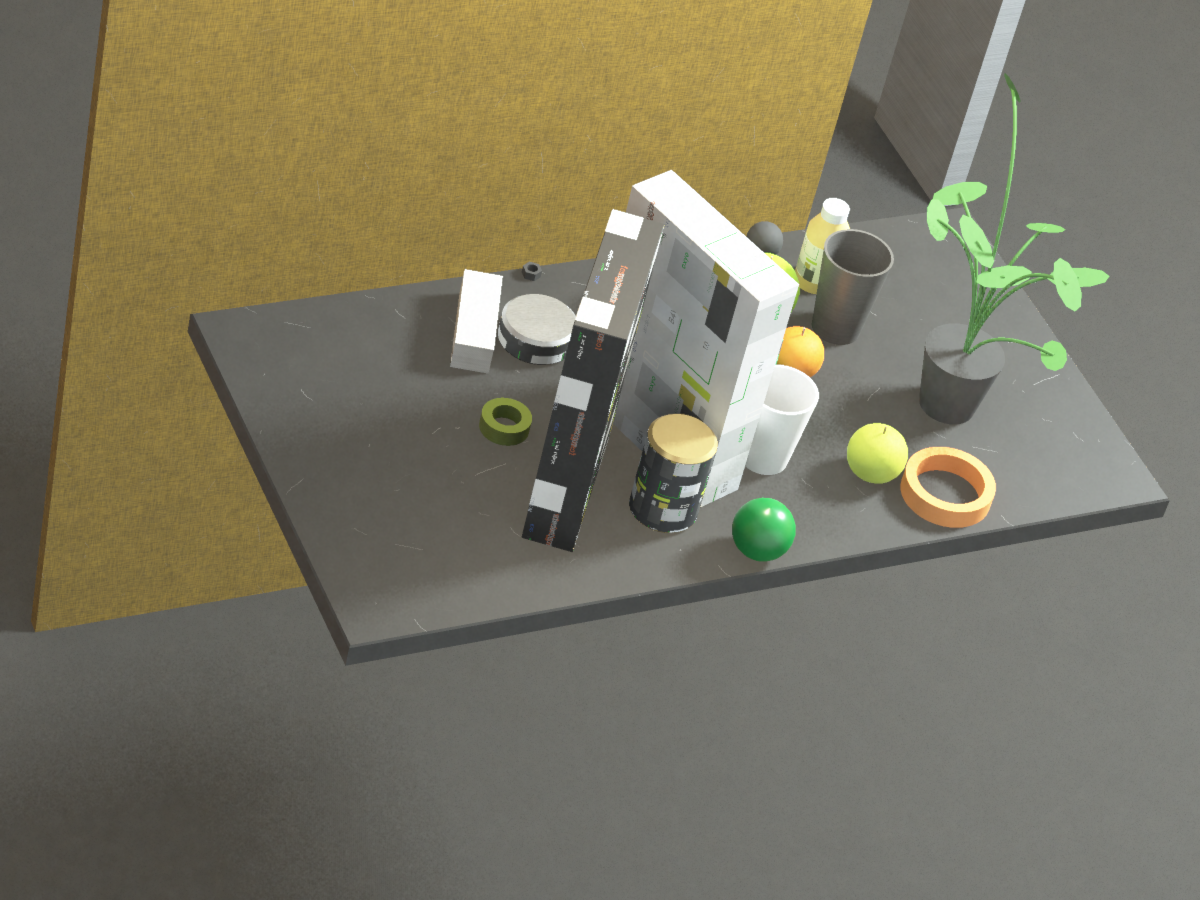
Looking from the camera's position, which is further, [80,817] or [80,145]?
[80,145]

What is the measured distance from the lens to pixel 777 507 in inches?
149.14

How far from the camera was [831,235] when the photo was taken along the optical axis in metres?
4.05

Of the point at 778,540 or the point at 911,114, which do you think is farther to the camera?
the point at 911,114

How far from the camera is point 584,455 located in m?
3.69

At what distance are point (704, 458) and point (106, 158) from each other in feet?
2.81

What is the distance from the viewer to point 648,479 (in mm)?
3784

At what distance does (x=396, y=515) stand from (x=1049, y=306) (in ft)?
6.62

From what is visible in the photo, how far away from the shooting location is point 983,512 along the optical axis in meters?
3.92

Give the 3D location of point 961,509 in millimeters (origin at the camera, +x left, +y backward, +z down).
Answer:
(-387, -3901, 64)

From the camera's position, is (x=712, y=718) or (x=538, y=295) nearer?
(x=538, y=295)

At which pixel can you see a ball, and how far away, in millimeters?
(766, 237), 4150 millimeters

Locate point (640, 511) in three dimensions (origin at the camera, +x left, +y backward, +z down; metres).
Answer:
(-0.042, -3.815, 0.064)

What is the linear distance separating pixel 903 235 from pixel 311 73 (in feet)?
2.34

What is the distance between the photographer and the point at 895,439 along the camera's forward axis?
391.0cm

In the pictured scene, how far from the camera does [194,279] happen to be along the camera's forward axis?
14.288 feet

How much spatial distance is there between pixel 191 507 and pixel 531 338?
84.1 centimetres

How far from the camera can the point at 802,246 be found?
4.14 meters
